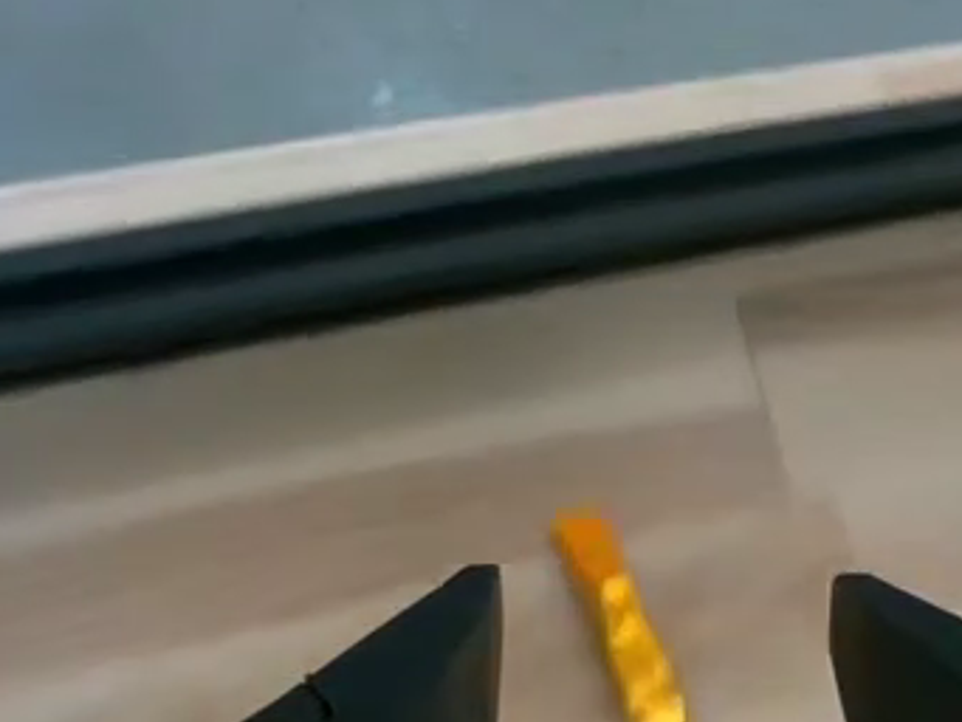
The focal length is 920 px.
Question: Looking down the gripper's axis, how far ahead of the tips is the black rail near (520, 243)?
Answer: 7.7 cm.

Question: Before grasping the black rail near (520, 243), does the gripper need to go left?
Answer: yep

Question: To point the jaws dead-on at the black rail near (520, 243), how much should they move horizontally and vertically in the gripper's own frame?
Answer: 2.3 cm left and 3.3 cm up.

